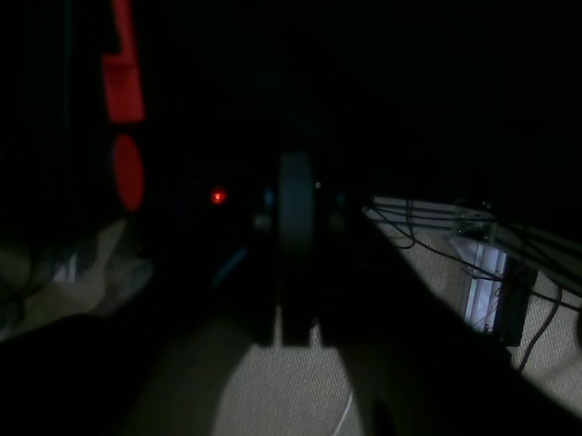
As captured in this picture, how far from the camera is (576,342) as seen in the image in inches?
38.06

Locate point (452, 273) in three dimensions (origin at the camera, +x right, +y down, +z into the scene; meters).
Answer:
(0.321, 0.110, 0.906)

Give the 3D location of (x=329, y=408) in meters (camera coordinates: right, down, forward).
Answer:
(0.081, 0.406, 0.976)

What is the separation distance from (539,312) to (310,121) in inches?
38.51

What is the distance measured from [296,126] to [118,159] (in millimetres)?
60

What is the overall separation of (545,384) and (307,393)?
0.51 m

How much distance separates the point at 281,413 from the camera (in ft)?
3.22

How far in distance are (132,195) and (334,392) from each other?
3.033ft

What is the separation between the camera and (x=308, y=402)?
97.5 cm

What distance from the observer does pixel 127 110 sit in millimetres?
152

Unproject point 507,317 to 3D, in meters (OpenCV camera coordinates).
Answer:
(0.412, 0.190, 0.871)

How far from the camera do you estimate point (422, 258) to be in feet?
2.98

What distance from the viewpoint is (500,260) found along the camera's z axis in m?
0.85

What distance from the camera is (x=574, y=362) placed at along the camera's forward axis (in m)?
0.97

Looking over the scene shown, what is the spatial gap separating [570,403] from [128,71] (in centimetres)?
116.2

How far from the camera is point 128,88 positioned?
0.15m

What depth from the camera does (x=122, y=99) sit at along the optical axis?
0.15 metres

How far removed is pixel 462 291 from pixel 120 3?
884 millimetres
